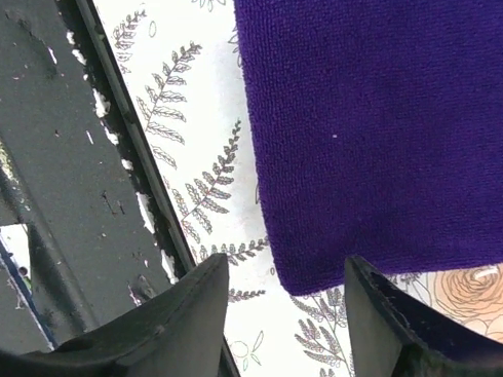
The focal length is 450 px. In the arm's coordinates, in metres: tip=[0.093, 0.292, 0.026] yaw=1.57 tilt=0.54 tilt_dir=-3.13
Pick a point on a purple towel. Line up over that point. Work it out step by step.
Purple towel: pixel (484, 90)
Spot straight below the gripper: (285, 246)
Offset right in the picture ≈ 0.065 m
Offset up in the picture ≈ 0.054 m
Picture right, in the arm's axes = (cos(yaw), sin(yaw)) = (cos(1.57), sin(1.57)) = (0.001, 1.000)
Picture up, in the arm's axes = (-sin(yaw), cos(yaw)) = (-1.000, 0.001)
Move = offset right × picture right + offset up × picture up = 0.065 × (0.001, 1.000) + 0.054 × (-1.000, 0.001) = (-0.054, 0.065) m
Target = tip + move = (0.093, 0.292) + (-0.054, 0.065) = (0.039, 0.357) m
Length of the move = √((-0.054)² + 0.065²) = 0.085 m
Lined up before moving (within 0.02 m)? 0.085 ≥ 0.02, so no
